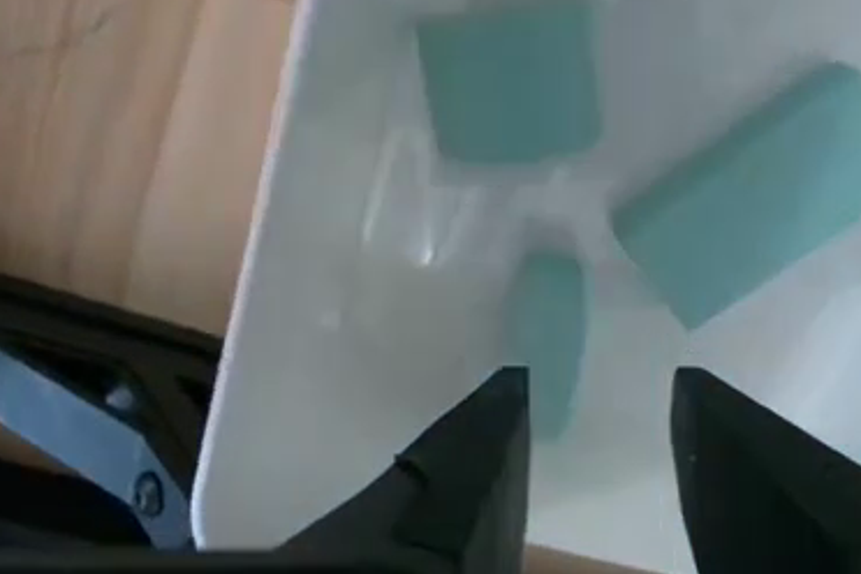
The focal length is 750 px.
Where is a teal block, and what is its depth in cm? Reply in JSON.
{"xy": [808, 165], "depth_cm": 17.1}
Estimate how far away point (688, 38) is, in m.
0.163
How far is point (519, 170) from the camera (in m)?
0.172
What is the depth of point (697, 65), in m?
0.166
